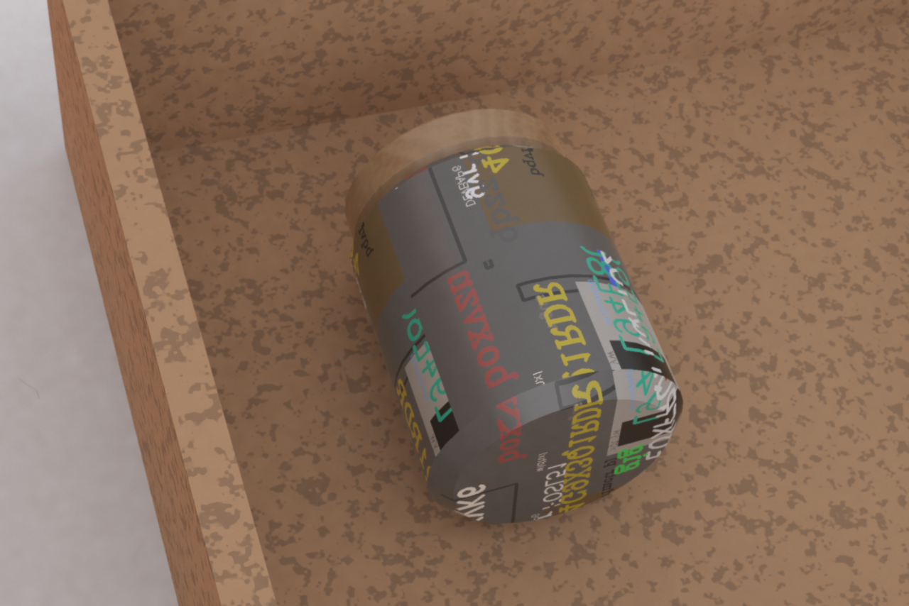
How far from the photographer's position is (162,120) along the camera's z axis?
0.605 m

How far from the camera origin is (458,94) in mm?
642

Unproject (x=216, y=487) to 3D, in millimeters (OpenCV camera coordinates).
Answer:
(-55, 43, 414)

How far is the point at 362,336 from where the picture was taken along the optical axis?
583 mm

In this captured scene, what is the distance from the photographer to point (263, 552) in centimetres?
53.5

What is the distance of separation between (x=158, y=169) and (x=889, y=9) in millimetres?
285

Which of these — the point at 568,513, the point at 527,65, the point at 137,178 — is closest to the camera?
the point at 137,178

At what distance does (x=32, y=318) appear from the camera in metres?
0.577

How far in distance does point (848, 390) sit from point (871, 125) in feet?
0.392

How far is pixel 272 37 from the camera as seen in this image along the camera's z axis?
587 mm

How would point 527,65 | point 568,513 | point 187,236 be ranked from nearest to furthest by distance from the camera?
1. point 568,513
2. point 187,236
3. point 527,65

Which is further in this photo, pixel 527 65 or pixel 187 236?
pixel 527 65

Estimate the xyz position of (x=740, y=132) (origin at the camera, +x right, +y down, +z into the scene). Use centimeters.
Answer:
(10.5, -6.2, 65.0)

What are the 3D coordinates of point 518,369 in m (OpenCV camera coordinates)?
(0.018, 0.018, 0.490)

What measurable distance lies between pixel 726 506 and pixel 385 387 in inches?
4.52

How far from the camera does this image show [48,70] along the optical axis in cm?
63.7

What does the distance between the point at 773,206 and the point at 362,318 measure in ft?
0.510

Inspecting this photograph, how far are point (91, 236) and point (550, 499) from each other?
0.562 ft

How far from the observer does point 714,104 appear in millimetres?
656

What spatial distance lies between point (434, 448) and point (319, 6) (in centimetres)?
16.4

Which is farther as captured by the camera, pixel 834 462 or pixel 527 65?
pixel 527 65

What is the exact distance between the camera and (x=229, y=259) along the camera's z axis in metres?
0.595
